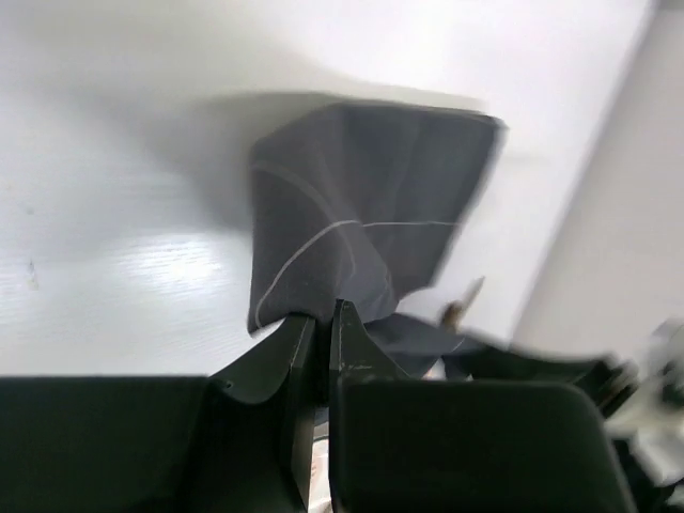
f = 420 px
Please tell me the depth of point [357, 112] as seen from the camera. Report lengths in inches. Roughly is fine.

Roughly 12 in from the viewpoint.

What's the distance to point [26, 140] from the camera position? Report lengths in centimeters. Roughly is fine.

18 cm, roughly.

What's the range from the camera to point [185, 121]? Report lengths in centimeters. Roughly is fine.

It's about 22 cm away.

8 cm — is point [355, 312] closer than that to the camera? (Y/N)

N.

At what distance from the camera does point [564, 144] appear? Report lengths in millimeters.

The depth is 619 mm.

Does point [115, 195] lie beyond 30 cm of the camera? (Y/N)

N.

